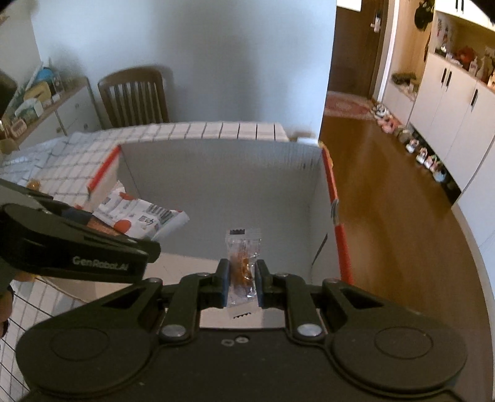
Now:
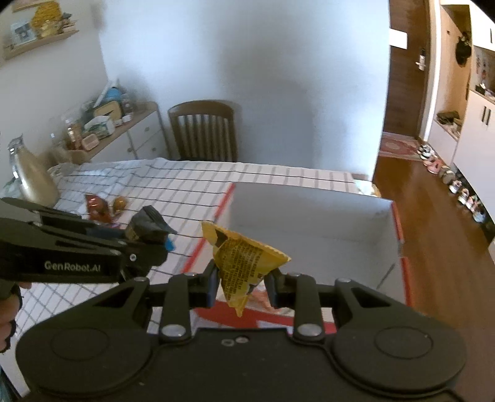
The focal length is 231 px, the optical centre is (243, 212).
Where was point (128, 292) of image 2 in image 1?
on the gripper
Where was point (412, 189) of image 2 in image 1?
[365, 149]
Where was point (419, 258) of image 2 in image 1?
[376, 219]
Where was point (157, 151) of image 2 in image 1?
[90, 127]
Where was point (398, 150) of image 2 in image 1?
[350, 109]
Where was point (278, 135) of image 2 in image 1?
[213, 96]
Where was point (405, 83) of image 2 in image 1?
[357, 45]
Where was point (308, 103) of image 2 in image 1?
[244, 60]
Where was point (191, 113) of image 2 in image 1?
[121, 83]
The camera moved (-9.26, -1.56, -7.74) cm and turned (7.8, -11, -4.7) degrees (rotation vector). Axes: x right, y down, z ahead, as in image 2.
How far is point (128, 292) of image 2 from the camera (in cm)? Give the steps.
Match in image 1: it moves with the camera, so can't triangulate
Estimated depth ≈ 7.9 cm
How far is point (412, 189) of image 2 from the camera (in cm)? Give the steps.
Match in image 1: (365, 149)
Lens distortion: too large to triangulate
Estimated depth ≈ 162.4 cm
